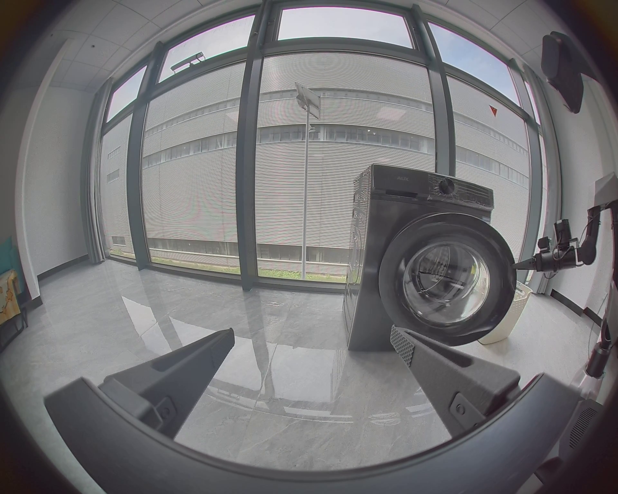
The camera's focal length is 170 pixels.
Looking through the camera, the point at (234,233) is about 1.32 m away.
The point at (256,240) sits 1.33 m from the camera.
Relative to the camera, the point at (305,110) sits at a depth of 1.03 m.
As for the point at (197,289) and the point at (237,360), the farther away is the point at (197,289).
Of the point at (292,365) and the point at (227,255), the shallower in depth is the point at (292,365).
